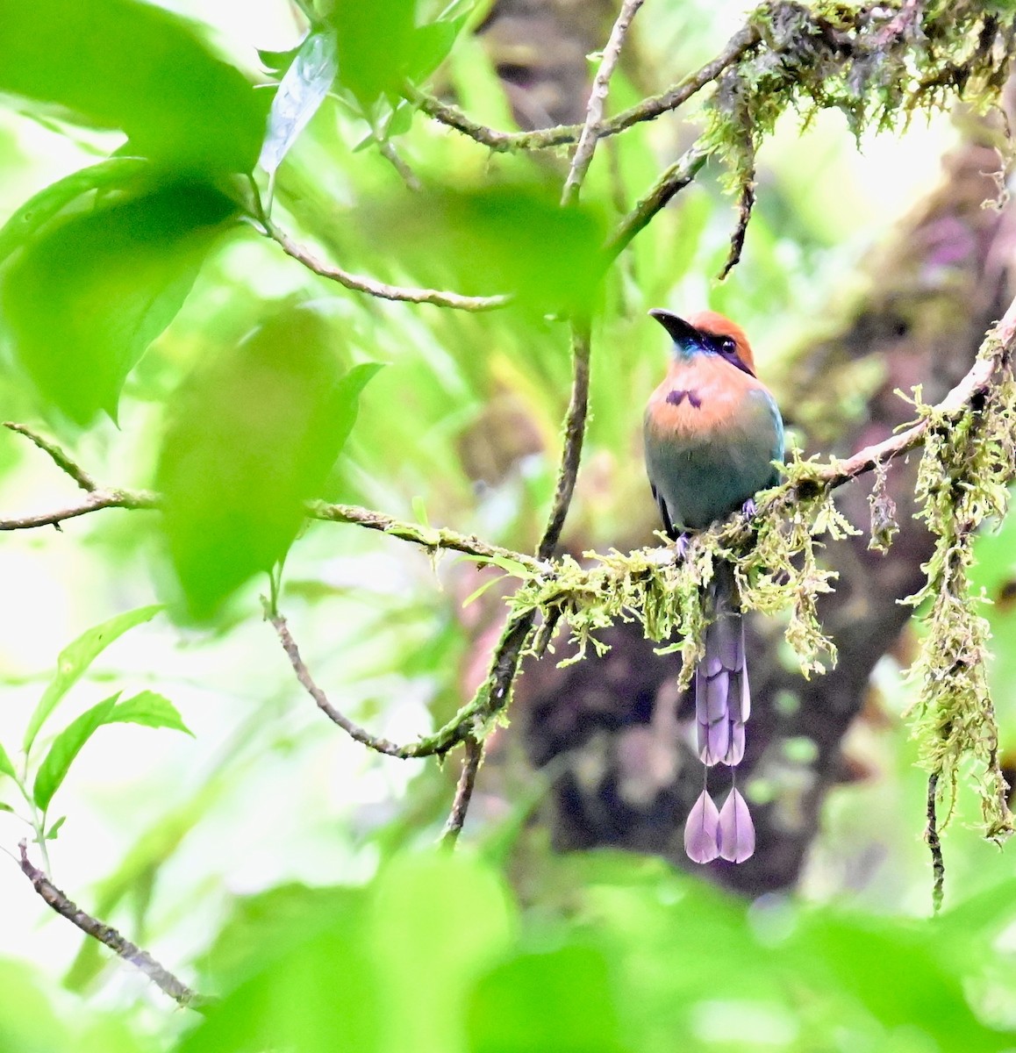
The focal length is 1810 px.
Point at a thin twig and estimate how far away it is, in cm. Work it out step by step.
Pixel: (601, 128)
Edge pixels: (433, 119), (756, 43)
Apparent span = √((756 − 433)² + (119 − 43)²) = 332 px
Physical span ≈ 16.8 cm
Distance from the camera = focal length × physical span / apparent span = 1810 × 16.8 / 332 = 91.6 cm
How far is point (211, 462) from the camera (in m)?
0.53
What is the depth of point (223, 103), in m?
0.53
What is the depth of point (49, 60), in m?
0.52
